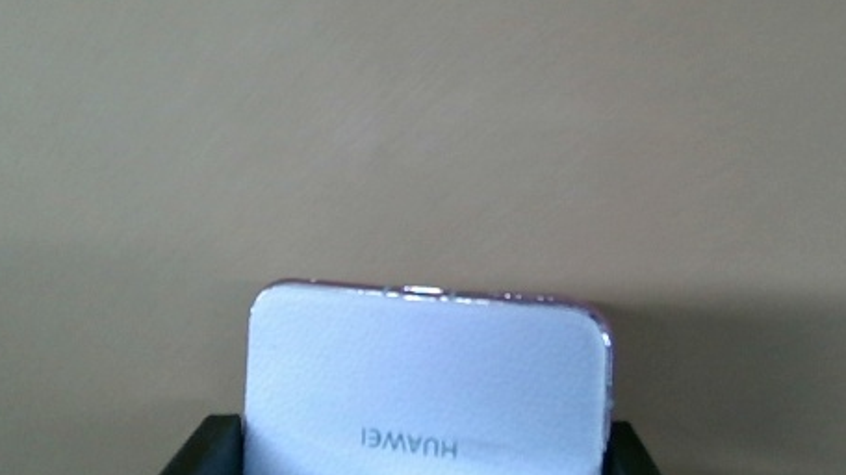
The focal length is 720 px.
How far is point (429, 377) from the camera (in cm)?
13.5
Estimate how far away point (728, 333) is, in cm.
15.9
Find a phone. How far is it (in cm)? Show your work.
Location: (425, 422)
Endpoints: (245, 452), (602, 469)
Apparent size = sqrt((602 - 245)^2 + (469 - 452)^2) = 357 px
Physical size ≈ 6.9 cm
Distance = focal length * physical size / apparent size = 720 * 6.9 / 357 = 13.9 cm
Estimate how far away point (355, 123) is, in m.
0.171
